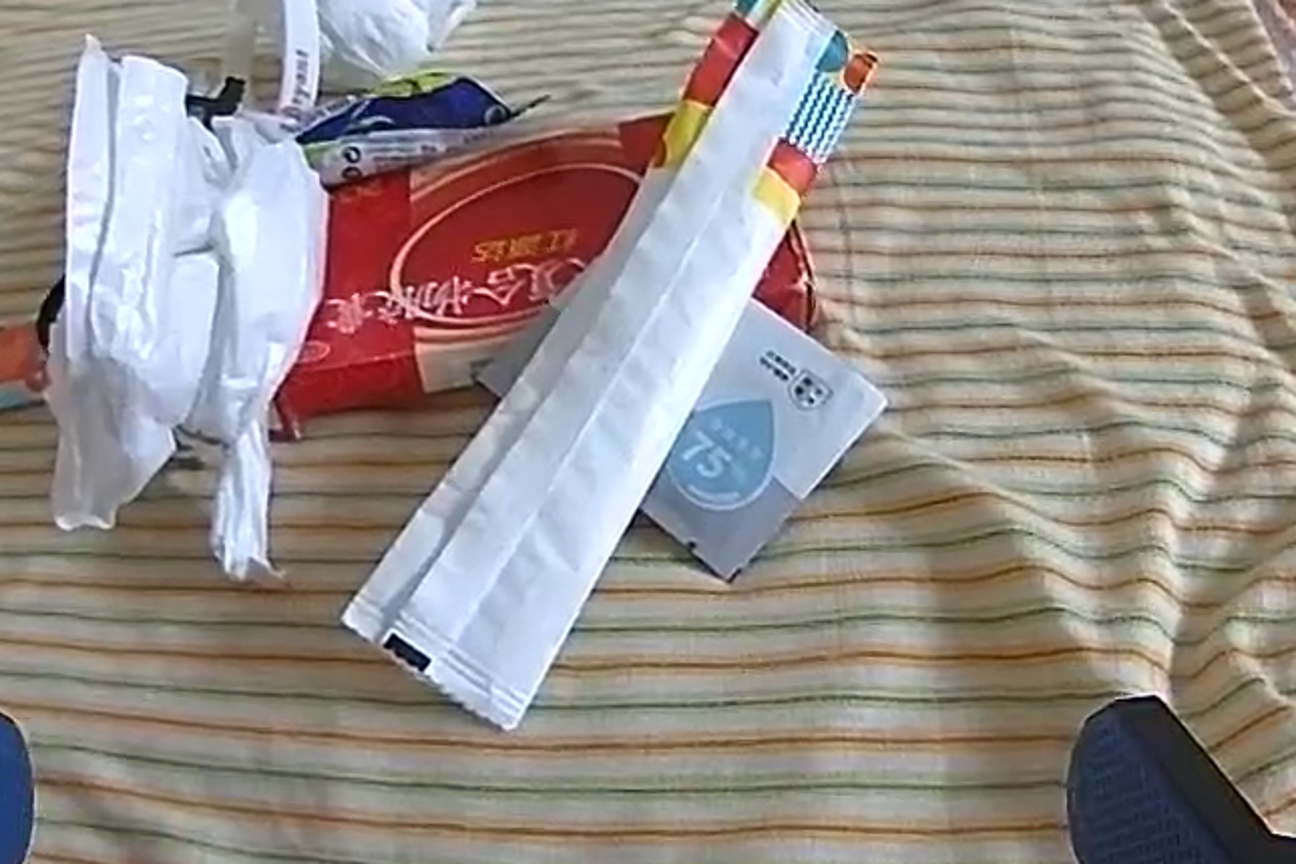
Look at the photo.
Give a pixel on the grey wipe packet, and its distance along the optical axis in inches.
x=770, y=463, 10.8 inches
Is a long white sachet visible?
yes
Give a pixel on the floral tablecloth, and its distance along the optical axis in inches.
not visible
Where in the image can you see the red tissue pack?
x=499, y=282
